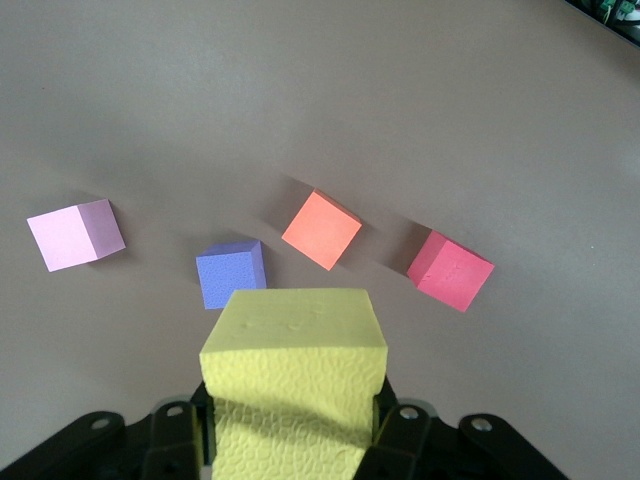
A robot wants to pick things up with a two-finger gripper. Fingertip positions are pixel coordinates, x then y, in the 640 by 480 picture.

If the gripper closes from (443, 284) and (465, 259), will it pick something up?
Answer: No

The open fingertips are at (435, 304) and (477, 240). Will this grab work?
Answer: Yes

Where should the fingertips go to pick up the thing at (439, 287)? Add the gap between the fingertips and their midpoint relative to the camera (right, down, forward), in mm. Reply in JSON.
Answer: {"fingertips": [[426, 296], [464, 238]], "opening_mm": 80, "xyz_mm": [139, 27, 441]}

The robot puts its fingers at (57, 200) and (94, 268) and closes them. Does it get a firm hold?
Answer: Yes

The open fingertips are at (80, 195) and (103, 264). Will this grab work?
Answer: Yes

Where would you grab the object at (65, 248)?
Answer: [[48, 209], [113, 258]]

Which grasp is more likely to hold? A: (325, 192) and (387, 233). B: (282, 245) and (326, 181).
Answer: B

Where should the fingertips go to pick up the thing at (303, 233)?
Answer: [[291, 205], [352, 247]]

